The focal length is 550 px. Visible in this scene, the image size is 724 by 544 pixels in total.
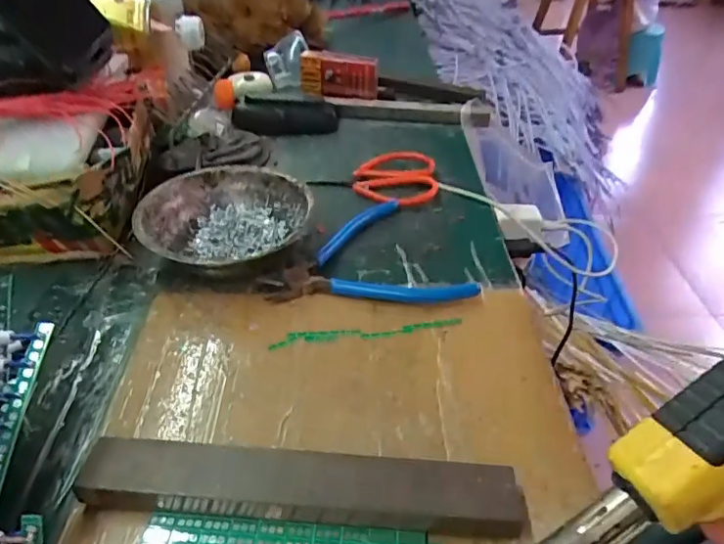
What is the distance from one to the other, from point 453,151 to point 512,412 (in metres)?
0.335

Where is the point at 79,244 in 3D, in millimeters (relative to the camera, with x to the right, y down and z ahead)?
(-211, -21, 409)

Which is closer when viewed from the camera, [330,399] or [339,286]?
[330,399]

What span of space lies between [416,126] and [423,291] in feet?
0.979

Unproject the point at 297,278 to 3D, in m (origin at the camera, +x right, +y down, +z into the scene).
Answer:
(-0.045, 0.005, 0.387)

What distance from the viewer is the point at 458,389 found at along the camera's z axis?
12.67 inches

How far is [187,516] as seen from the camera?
25.8 centimetres

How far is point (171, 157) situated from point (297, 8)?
414 millimetres

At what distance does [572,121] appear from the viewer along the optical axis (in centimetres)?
162.0

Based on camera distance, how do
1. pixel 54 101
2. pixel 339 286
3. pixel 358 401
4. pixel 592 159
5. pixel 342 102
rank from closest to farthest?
1. pixel 358 401
2. pixel 339 286
3. pixel 54 101
4. pixel 342 102
5. pixel 592 159

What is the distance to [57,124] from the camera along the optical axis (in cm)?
41.6

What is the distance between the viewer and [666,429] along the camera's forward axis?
18.6 centimetres

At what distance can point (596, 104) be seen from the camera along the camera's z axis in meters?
1.730

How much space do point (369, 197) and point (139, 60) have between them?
26.6cm

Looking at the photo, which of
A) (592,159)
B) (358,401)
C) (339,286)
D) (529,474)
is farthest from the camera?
(592,159)

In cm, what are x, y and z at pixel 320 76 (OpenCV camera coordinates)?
(-4.8, -22.5, 63.0)

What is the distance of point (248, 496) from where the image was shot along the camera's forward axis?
25.2 centimetres

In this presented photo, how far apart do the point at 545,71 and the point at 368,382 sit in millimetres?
1584

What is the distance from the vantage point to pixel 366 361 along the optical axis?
33.8cm

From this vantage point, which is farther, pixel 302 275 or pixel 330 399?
pixel 302 275

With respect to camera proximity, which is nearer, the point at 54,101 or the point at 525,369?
the point at 525,369

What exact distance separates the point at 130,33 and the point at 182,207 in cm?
19.7

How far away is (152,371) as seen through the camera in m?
0.330
